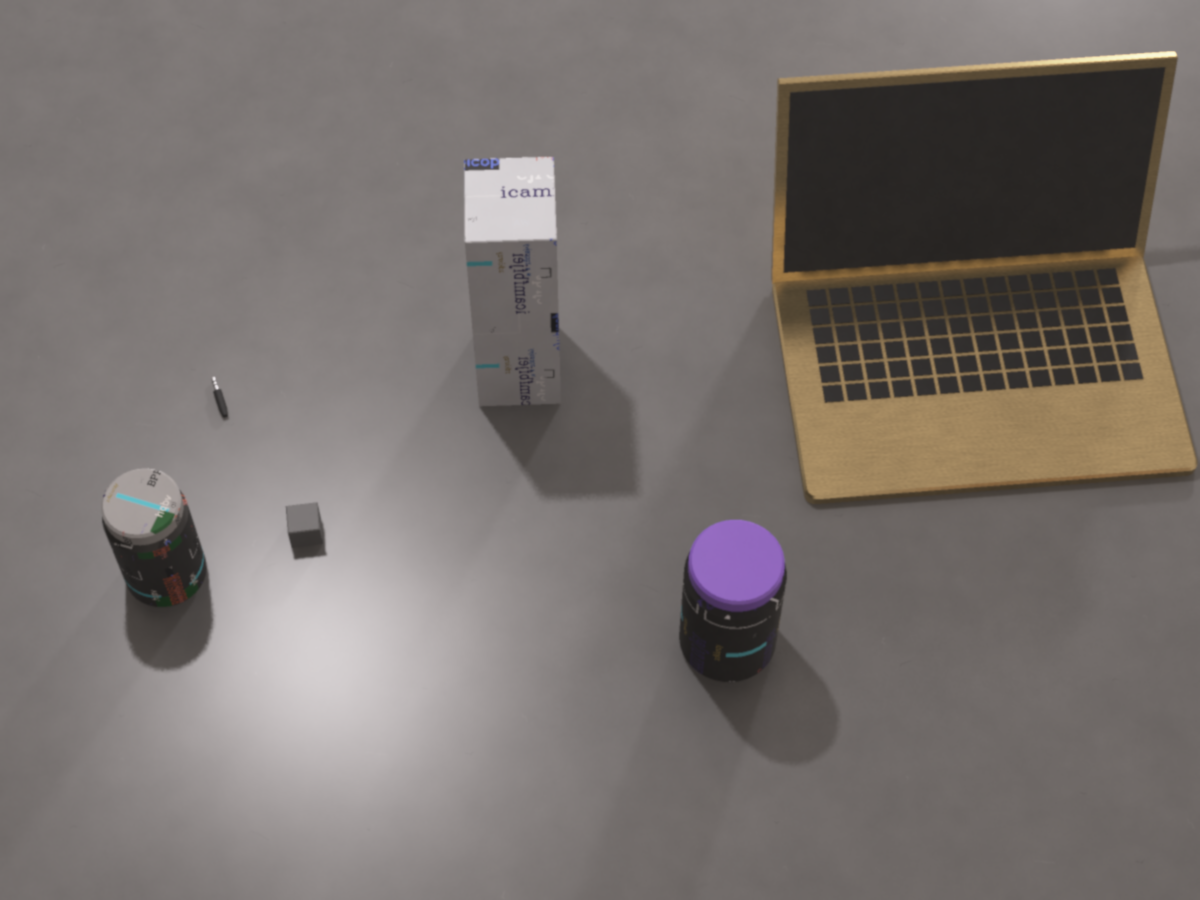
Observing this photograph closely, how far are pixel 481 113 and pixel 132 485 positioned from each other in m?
0.521

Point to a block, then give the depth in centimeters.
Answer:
[304, 525], 169.5 centimeters

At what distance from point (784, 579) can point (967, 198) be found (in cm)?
40.7

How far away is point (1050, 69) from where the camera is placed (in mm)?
1715

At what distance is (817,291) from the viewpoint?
1823mm

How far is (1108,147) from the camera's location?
1768 millimetres

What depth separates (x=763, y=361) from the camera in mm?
1803

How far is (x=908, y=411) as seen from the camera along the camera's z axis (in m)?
1.764

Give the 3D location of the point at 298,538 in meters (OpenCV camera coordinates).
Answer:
(-0.236, 0.069, 1.701)

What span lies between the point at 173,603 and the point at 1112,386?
0.773m

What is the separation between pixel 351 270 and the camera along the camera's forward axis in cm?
184.9

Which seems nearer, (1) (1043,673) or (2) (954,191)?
(1) (1043,673)

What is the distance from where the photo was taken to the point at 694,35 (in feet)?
6.509

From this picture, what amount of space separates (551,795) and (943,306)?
0.537 m

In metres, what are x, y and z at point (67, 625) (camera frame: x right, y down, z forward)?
(-0.410, 0.135, 1.678)

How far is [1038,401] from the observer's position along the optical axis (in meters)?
1.770

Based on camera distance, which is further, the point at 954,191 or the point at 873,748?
the point at 954,191

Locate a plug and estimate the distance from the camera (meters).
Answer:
[219,399], 1.775 meters
